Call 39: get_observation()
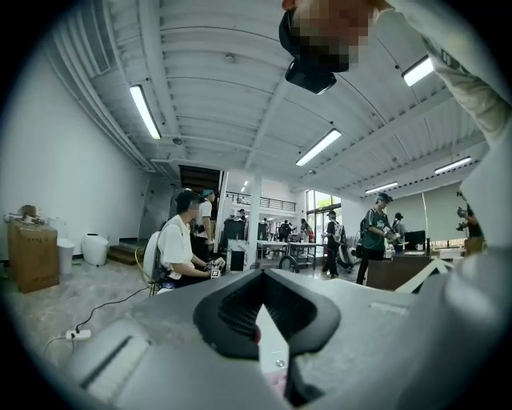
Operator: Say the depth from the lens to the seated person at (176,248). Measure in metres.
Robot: About 0.73 m
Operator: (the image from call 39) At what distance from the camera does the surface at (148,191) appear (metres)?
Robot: About 3.09 m
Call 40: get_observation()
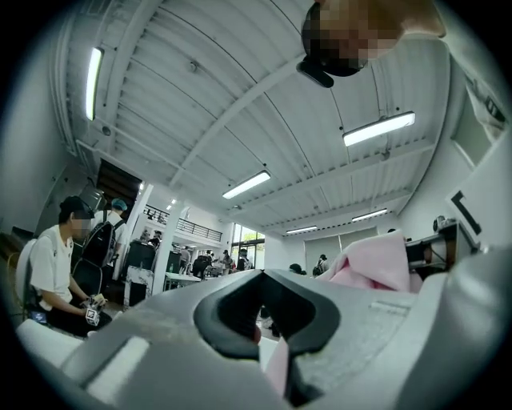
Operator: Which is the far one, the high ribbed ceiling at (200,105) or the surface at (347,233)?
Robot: The surface at (347,233)
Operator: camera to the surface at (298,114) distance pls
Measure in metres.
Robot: About 1.27 m
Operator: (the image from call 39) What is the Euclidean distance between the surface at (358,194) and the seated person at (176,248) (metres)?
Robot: About 5.67 m
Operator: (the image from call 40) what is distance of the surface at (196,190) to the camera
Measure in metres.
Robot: About 2.84 m
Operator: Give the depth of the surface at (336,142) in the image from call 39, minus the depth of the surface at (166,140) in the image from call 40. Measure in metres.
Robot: 0.44 m
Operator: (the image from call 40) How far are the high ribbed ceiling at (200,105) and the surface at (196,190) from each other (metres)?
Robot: About 2.07 m
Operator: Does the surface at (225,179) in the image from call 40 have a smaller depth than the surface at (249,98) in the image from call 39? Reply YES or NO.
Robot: NO
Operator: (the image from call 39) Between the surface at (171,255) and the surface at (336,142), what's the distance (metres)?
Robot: About 3.02 m
